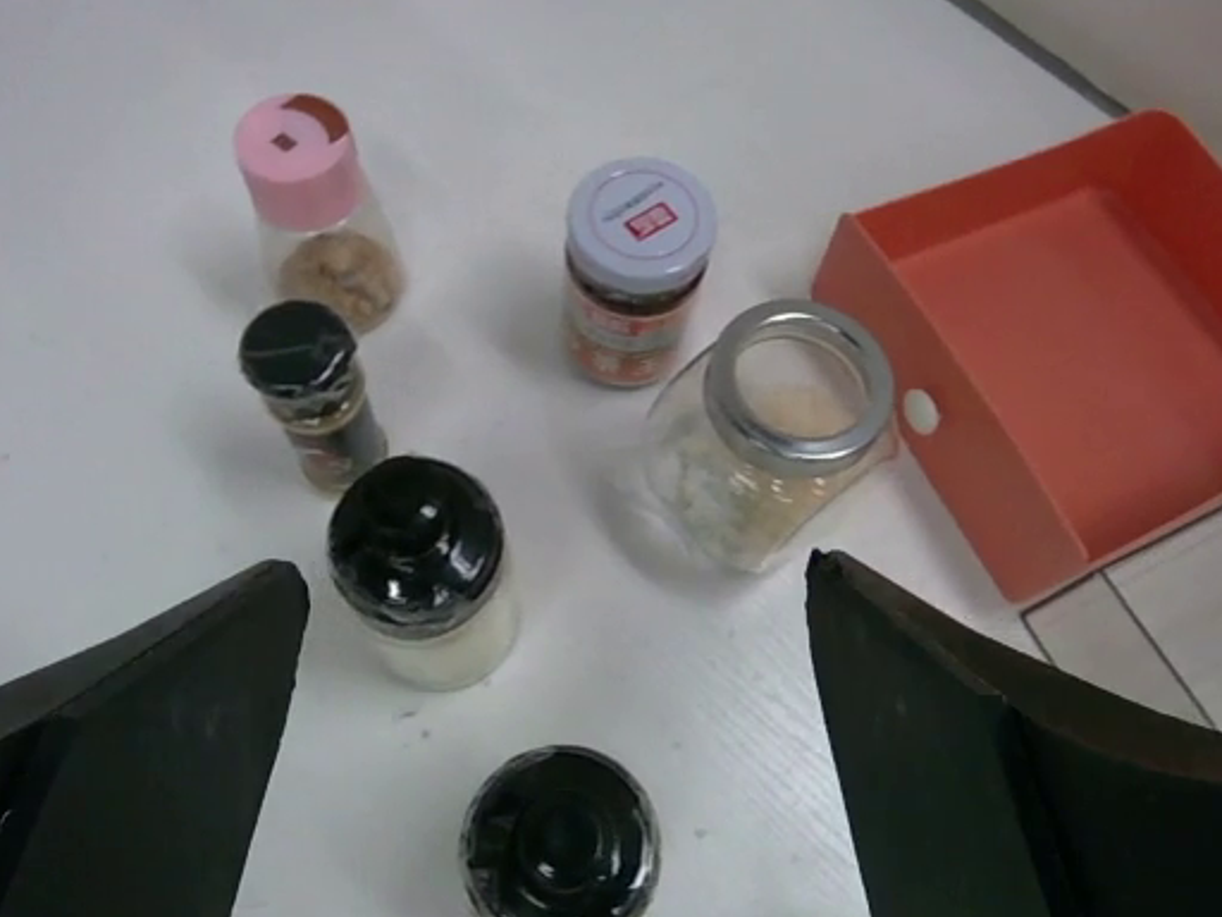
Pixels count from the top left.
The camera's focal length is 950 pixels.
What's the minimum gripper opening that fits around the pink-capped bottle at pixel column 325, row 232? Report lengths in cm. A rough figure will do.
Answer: 5 cm
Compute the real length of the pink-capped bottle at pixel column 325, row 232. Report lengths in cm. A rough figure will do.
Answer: 11 cm
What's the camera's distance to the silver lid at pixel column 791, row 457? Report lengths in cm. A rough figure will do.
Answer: 33 cm
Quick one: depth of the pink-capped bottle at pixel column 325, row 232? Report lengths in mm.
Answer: 395 mm
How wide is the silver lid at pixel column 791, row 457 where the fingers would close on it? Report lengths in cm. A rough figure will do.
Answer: 7 cm
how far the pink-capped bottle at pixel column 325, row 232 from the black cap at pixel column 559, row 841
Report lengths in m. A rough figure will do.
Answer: 0.26 m
